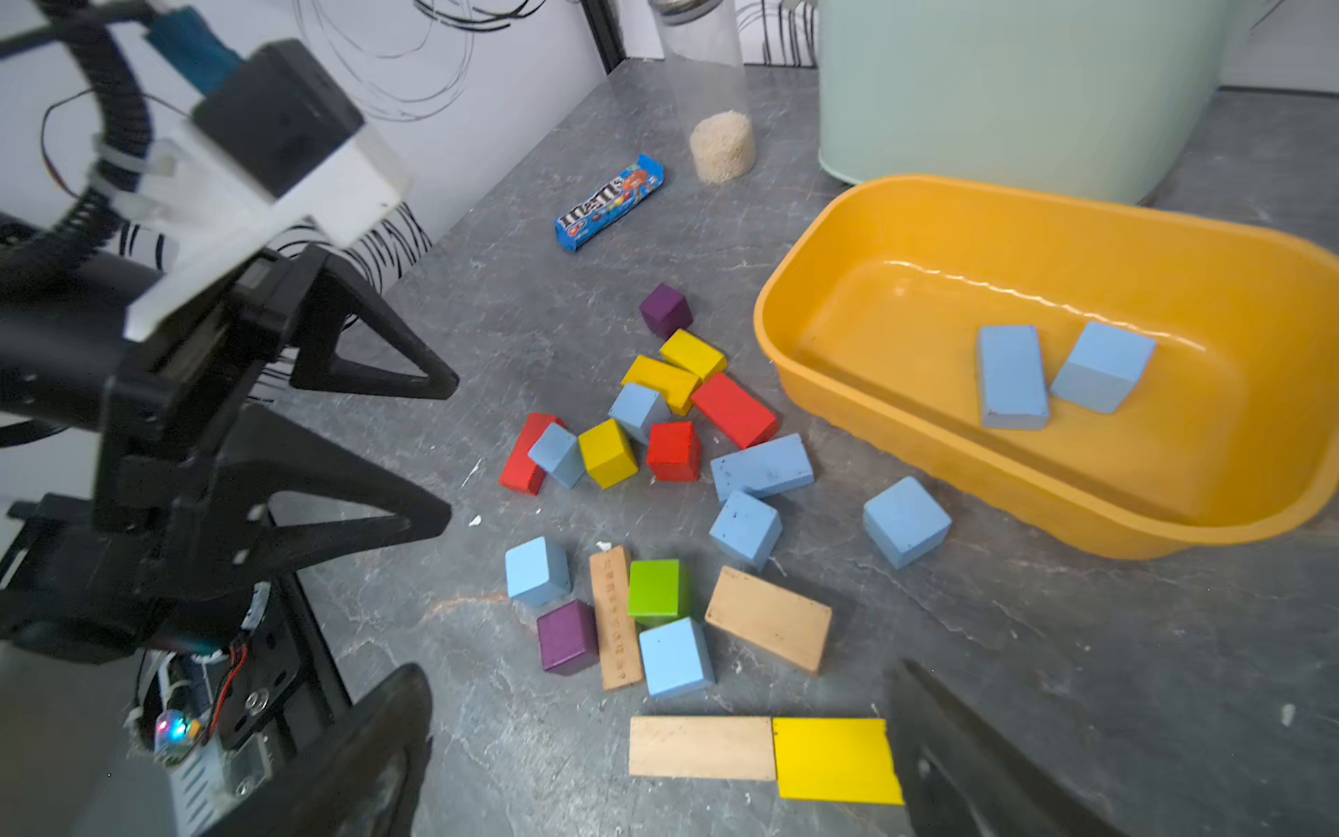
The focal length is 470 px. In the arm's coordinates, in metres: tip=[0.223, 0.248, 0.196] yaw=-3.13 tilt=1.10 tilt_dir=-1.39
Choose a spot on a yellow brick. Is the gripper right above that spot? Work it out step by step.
Yellow brick: pixel (832, 757)
Going straight down, the gripper lands at: (768, 732)
Offset right in the picture ≈ 0.028 m
Offset up in the picture ≈ -0.009 m
Picture right, in the arm's axes = (cos(yaw), sin(yaw)) = (cos(-3.13), sin(-3.13)) = (-1.000, -0.012)
Picture up, in the arm's axes = (-sin(yaw), cos(yaw)) = (0.012, -1.000)
Move = offset right × picture right + offset up × picture up = 0.028 × (-1.000, -0.012) + (-0.009) × (0.012, -1.000) = (-0.028, 0.009) m
Target = tip + move = (0.223, 0.248) + (-0.028, 0.009) = (0.195, 0.257) m
Distance to move = √((-0.028)² + 0.009²) = 0.029 m
Lined up (within 0.02 m)? 0.029 ≥ 0.02, so no
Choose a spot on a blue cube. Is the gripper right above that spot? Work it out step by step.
Blue cube: pixel (674, 655)
Going straight down, the gripper lands at: (768, 732)
Offset right in the picture ≈ -0.044 m
Offset up in the picture ≈ 0.032 m
Picture right, in the arm's axes = (cos(yaw), sin(yaw)) = (cos(-3.13), sin(-3.13)) = (-1.000, -0.012)
Picture up, in the arm's axes = (-sin(yaw), cos(yaw)) = (0.012, -1.000)
Move = offset right × picture right + offset up × picture up = -0.044 × (-1.000, -0.012) + 0.032 × (0.012, -1.000) = (0.044, -0.031) m
Target = tip + move = (0.223, 0.248) + (0.044, -0.031) = (0.267, 0.217) m
Distance to move = √(0.044² + (-0.031)²) = 0.054 m
Lined up (within 0.02 m)? 0.054 ≥ 0.02, so no
